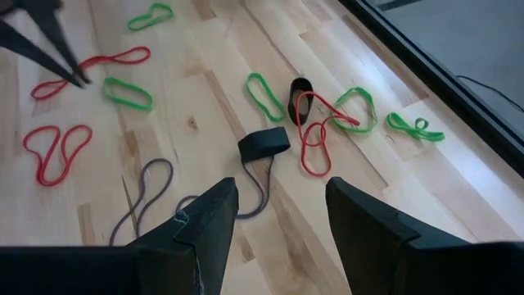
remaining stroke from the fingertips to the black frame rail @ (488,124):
6.7 in.
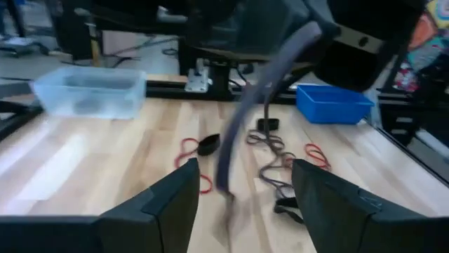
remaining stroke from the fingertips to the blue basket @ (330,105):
15.1 in.
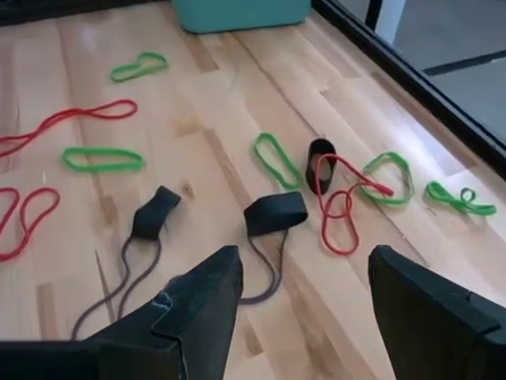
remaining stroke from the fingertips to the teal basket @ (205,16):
16.4 in.
